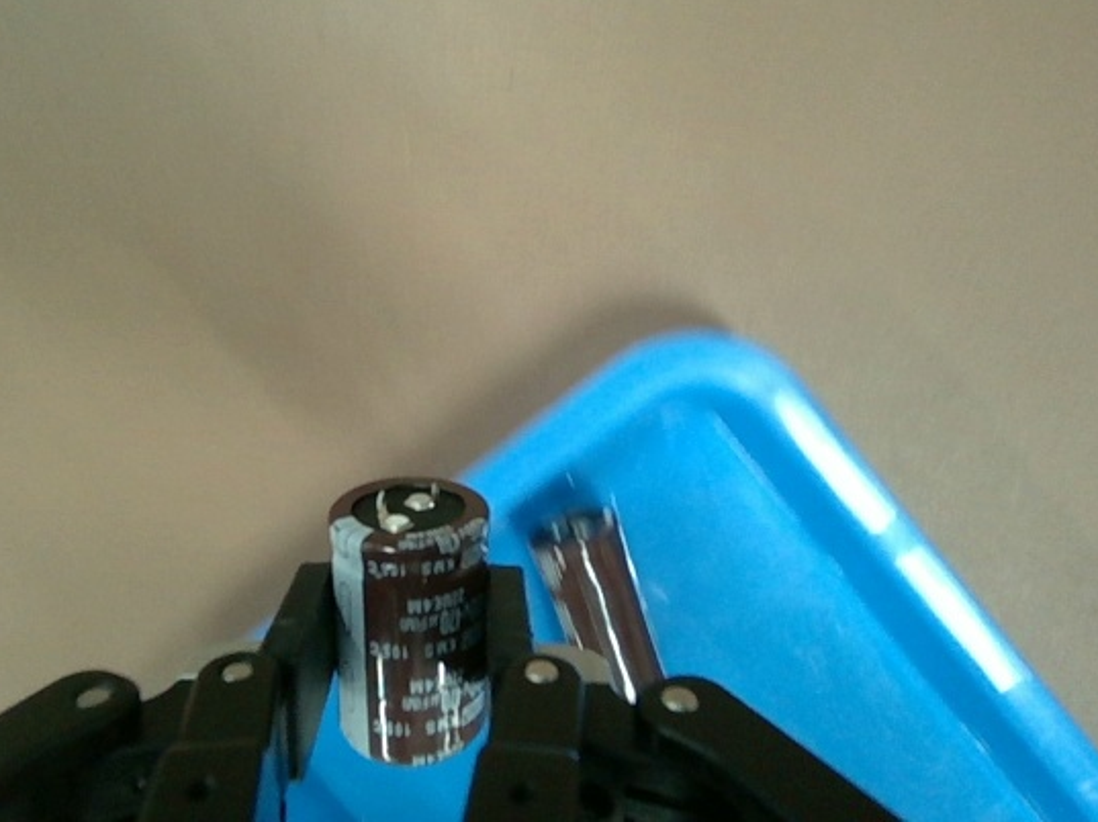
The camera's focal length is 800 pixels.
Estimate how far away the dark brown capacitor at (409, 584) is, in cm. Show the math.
Physical size ~ 5.2 cm
Opposite edges: (408, 479), (411, 765)
Size in the image = sqrt((411 - 408)**2 + (765 - 479)**2) = 286 px
Distance = focal length * physical size / size in the image = 800 * 5.2 / 286 = 14.5 cm
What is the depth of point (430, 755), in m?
0.145
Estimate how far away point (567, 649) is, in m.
0.138
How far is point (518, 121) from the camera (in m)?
0.250
